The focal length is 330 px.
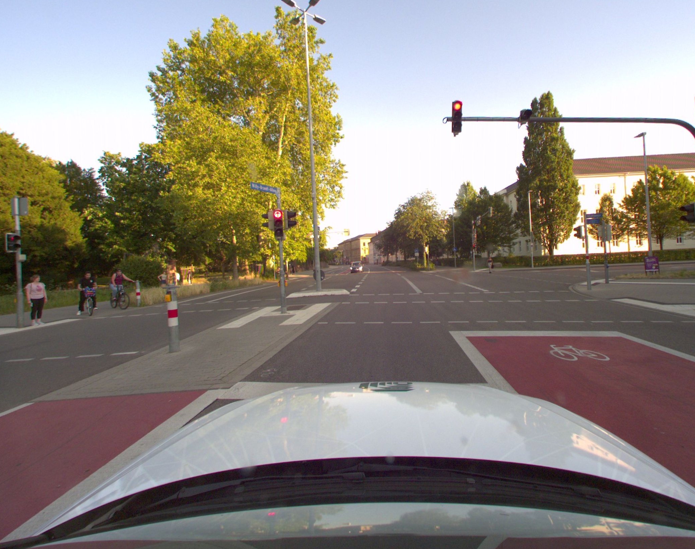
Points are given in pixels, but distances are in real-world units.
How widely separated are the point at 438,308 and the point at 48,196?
35.2 metres

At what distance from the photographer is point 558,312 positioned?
8.70 metres

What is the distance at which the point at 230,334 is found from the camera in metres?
7.85

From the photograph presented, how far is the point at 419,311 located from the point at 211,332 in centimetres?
551

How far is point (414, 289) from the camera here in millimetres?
16791

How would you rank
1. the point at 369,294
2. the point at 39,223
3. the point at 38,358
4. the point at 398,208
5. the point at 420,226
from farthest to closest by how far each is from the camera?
the point at 398,208 > the point at 420,226 > the point at 39,223 > the point at 369,294 > the point at 38,358

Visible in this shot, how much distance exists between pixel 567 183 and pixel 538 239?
8298 mm

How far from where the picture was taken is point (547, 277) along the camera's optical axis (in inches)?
862

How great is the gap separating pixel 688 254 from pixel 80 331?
163ft

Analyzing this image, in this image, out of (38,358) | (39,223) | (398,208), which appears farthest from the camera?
(398,208)

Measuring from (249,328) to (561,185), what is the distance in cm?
3930

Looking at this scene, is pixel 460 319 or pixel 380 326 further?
pixel 460 319

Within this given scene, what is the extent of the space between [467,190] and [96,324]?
52.4 m

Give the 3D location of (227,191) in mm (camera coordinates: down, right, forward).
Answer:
(-6285, -9011, 25859)

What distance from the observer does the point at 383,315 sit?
9165 mm

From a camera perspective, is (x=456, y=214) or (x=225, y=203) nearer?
(x=225, y=203)

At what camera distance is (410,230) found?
40.4m

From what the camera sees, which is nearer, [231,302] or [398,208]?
[231,302]

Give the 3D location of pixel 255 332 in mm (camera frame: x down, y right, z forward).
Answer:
(1300, -2053, 7866)

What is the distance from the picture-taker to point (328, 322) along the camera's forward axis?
27.7ft

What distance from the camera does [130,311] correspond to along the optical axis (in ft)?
50.1

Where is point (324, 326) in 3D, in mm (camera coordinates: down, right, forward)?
(1192, -489, 7819)

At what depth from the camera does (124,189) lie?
4606 cm
